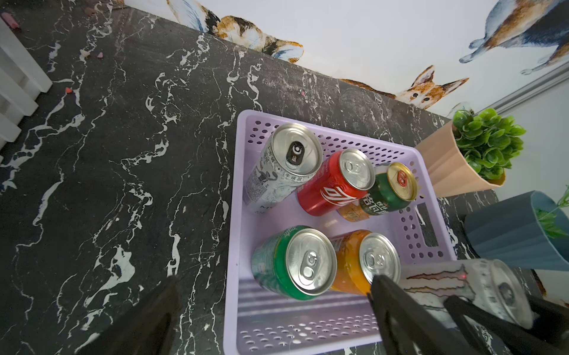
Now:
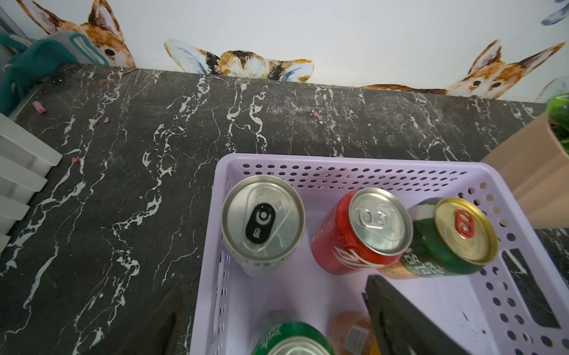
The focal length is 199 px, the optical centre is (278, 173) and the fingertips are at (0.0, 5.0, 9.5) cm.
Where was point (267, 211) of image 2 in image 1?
[299, 147]
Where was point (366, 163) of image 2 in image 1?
[345, 135]
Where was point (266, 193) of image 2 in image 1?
[297, 136]
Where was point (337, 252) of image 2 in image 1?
[324, 191]
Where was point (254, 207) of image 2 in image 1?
[291, 142]
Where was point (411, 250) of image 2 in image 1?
[369, 194]
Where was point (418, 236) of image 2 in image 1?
[375, 184]
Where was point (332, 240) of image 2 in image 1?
[322, 183]
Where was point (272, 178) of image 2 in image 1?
[301, 127]
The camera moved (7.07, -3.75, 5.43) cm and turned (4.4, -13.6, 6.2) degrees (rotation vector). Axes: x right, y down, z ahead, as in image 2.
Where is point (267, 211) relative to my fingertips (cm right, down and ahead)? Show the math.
Match in image 1: (299, 147)
Lens distortion: small
Corrected for the turn = (299, 147) rotated by (-4.4, 13.6, -6.2) degrees = (346, 157)
Shift in x = 346 - 267 = 79 px
Pixels from centre = 346 - 278 = 68 px
Depth = (focal length · move right - pixels from centre · move ahead) / shift = (199 · 7.07 - 68 · 5.43) / 79 = (1406.93 - 369.24) / 79 = 1037.69 / 79 = 13.1 cm
Right of the camera = (x - centre x) · depth / focal length = (267 - 278) · 13.1 / 199 = -0.7 cm
Down from the camera = (y - centre y) · depth / focal length = (211 - 173) · 13.1 / 199 = 2.5 cm
From the fingertips = (right, down, depth) - fingertips = (-0.7, 2.5, 13.1) - (0.0, 5.0, 9.5) = (-0.7, -2.5, 3.6) cm
Would closing now pinch that exact spot? no
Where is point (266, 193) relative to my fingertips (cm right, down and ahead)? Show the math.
Match in image 1: (297, 136)
Lens distortion: small
Corrected for the turn = (297, 136) rotated by (-4.4, 13.6, -6.2) degrees = (343, 146)
Shift in x = 343 - 266 = 77 px
Pixels from centre = 343 - 278 = 65 px
Depth = (focal length · move right - pixels from centre · move ahead) / shift = (199 · 7.07 - 65 · 5.43) / 77 = (1406.93 - 352.95) / 77 = 1053.98 / 77 = 13.7 cm
Right of the camera = (x - centre x) · depth / focal length = (266 - 278) · 13.7 / 199 = -0.8 cm
Down from the camera = (y - centre y) · depth / focal length = (193 - 173) · 13.7 / 199 = 1.4 cm
From the fingertips = (right, down, depth) - fingertips = (-0.8, 1.4, 13.7) - (0.0, 5.0, 9.5) = (-0.8, -3.6, 4.2) cm
Would closing now pinch that exact spot? no
